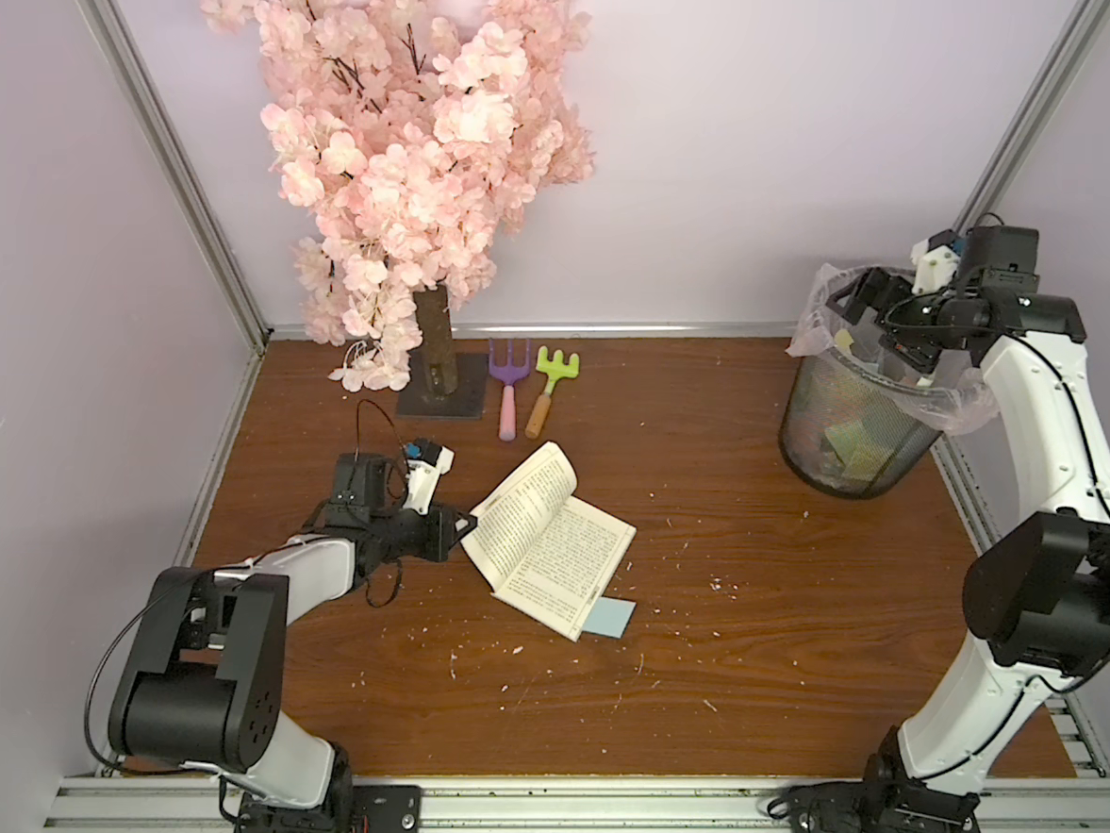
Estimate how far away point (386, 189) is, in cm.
61.6
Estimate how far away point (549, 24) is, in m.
0.790
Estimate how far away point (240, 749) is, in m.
0.450
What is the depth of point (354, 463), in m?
0.757
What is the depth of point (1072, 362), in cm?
55.9
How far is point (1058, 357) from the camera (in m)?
0.566
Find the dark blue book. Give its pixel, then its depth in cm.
(545, 555), 94.9 cm
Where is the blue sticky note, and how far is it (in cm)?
(614, 616), 88.8 cm
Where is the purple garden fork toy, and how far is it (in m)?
(508, 374), 1.176 m
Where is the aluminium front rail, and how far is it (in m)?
(554, 825), 0.769 m
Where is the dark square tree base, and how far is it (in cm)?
(467, 399), 114.6 cm
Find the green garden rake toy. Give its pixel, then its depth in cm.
(554, 368), 118.2 cm
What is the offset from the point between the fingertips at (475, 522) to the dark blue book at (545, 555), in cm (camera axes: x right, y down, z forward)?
9.5, 5.0, 2.0
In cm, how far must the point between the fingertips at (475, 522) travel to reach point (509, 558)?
6.9
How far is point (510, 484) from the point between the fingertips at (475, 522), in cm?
7.0
